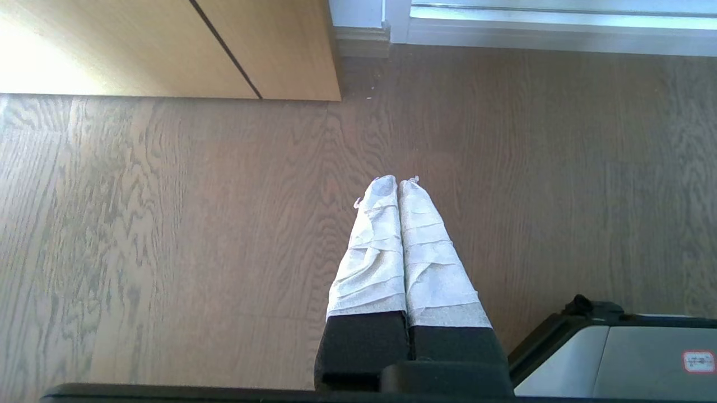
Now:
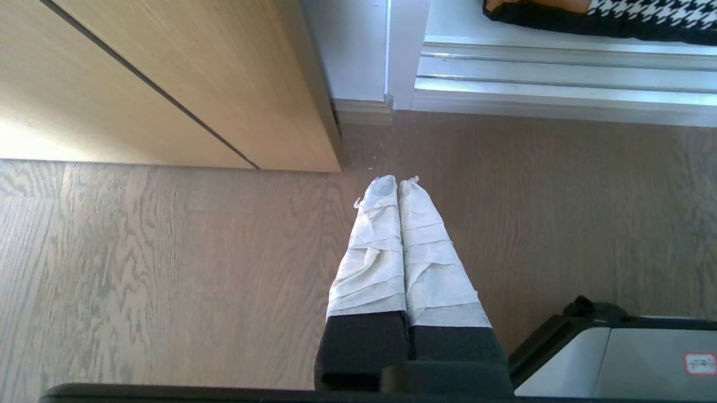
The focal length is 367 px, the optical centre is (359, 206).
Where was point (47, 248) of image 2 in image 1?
[55, 178]
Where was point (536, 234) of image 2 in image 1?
[529, 158]
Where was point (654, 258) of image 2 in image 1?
[643, 179]
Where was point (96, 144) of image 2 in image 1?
[104, 63]
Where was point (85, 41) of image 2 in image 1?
out of view
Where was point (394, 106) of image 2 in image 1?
[391, 37]
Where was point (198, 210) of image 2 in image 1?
[202, 140]
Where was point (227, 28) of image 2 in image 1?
out of view
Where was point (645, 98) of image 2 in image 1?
[632, 22]
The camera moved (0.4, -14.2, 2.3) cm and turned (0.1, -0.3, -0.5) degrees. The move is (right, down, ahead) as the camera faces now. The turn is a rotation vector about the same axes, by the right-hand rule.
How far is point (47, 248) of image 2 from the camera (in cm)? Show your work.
Same point in image 1: (55, 178)
Lens distortion: small
Without the rotation = (55, 178) rotated by (-0.1, 0.3, 0.5) degrees = (59, 176)
Disparity in y = 176 - 248 = -72 px
Pixels from centre = 176 - 206 = -30 px
Depth = (focal length * move down - pixels from centre * move ahead) / disparity = (367 * (-14.2) - (-30) * 2.3) / (-72) = (-5211.4 - (-69)) / (-72) = -5142.4 / (-72) = 71.4 cm
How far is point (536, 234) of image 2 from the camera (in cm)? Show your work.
Same point in image 1: (529, 158)
Lens distortion: small
Without the rotation = (529, 158) rotated by (-0.1, 0.3, 0.5) degrees = (532, 160)
Disparity in y = 160 - 234 = -74 px
Pixels from centre = 160 - 206 = -46 px
Depth = (focal length * move down - pixels from centre * move ahead) / disparity = (367 * (-14.2) - (-46) * 2.3) / (-74) = (-5211.4 - (-105.8)) / (-74) = -5105.6 / (-74) = 69.0 cm
